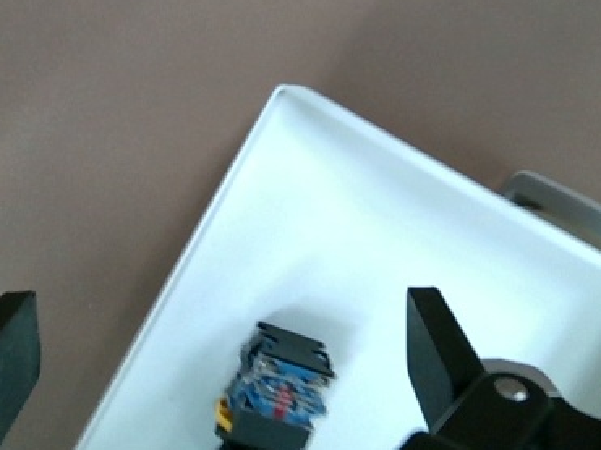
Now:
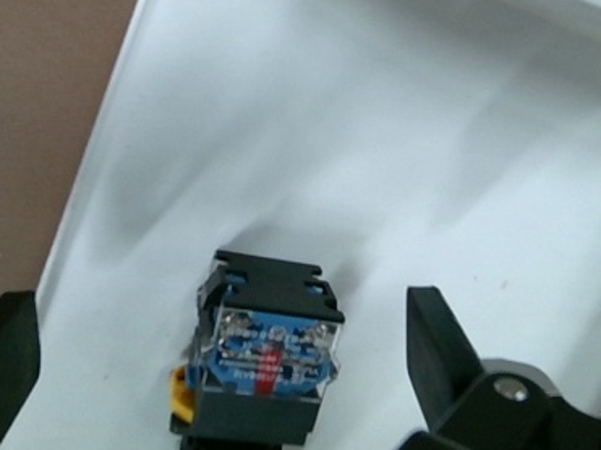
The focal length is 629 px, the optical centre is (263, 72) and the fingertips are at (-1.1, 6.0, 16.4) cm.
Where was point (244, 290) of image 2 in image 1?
[274, 347]
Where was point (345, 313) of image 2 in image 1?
[337, 374]
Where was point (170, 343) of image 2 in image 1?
[218, 381]
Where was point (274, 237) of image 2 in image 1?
[296, 319]
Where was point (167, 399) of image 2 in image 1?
[213, 415]
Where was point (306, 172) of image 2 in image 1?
[323, 278]
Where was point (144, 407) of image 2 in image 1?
[193, 423]
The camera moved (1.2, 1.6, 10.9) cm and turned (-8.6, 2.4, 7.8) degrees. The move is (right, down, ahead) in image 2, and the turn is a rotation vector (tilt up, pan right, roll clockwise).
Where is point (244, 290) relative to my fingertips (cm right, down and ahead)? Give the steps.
Match in image 1: (274, 347)
Lens distortion: small
With the camera's turn undone = (274, 347) rotated by (8.6, -2.4, -7.8) degrees = (277, 239)
Parallax in y = 239 − 290 = -51 px
Pixels from centre = 239 − 72 = 167 px
Depth = (focal length × move down − pixels from centre × move ahead) ÷ parallax = (629 × 1.6 − 167 × 10.9) ÷ (-51) = (1006.4 − 1820.3) ÷ (-51) = -813.9 ÷ (-51) = 16.0 cm
Right of the camera = (x − centre x) × depth ÷ focal length = (244 − 263) × 16.0 ÷ 629 = -0.5 cm
Down from the camera = (y − centre y) × depth ÷ focal length = (290 − 72) × 16.0 ÷ 629 = 5.5 cm
From the fingertips = (right, down, depth) − fingertips = (-0.5, 5.5, 16.0) − (-1.1, 6.0, 16.4) = (0.6, -0.5, -0.4) cm
Would the fingertips close on that exact spot? yes
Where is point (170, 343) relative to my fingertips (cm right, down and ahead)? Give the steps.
Match in image 1: (218, 381)
Lens distortion: small
With the camera's turn undone = (218, 381) rotated by (8.6, -2.4, -7.8) degrees = (229, 277)
Parallax in y = 277 − 343 = -66 px
Pixels from centre = 277 − 72 = 205 px
Depth = (focal length × move down − pixels from centre × move ahead) ÷ parallax = (629 × 1.6 − 205 × 10.9) ÷ (-66) = (1006.4 − 2234.5) ÷ (-66) = -1228.1 ÷ (-66) = 18.6 cm
Right of the camera = (x − centre x) × depth ÷ focal length = (170 − 263) × 18.6 ÷ 629 = -2.8 cm
Down from the camera = (y − centre y) × depth ÷ focal length = (343 − 72) × 18.6 ÷ 629 = 8.0 cm
From the fingertips = (right, down, depth) − fingertips = (-2.8, 8.0, 18.6) − (-1.1, 6.0, 16.4) = (-1.7, 2.0, 2.2) cm
Would the fingertips close on that exact spot? no
